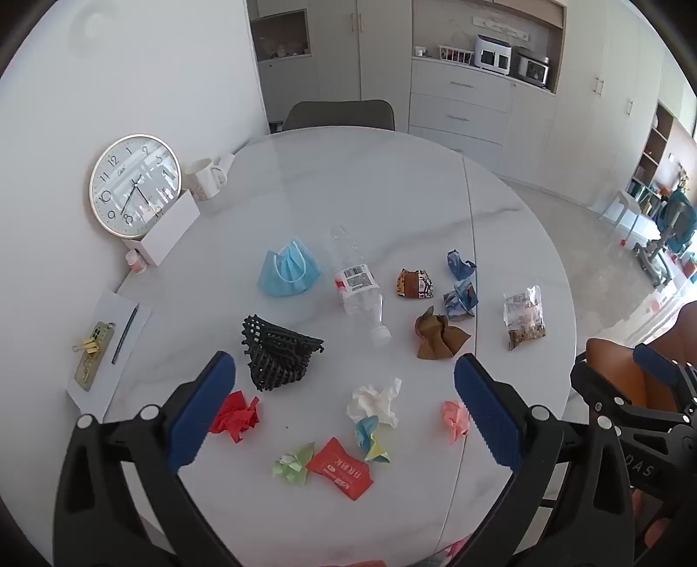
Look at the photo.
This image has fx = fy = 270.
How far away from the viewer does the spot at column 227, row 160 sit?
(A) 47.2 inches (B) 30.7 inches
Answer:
B
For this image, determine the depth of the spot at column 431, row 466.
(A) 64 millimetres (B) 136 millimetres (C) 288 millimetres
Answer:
C
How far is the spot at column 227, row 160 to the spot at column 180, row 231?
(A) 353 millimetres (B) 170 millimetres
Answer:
A
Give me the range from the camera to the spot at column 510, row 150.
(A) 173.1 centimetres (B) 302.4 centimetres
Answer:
A
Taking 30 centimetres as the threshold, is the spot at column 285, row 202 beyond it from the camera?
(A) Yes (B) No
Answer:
A
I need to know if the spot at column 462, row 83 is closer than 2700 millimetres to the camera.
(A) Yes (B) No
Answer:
A
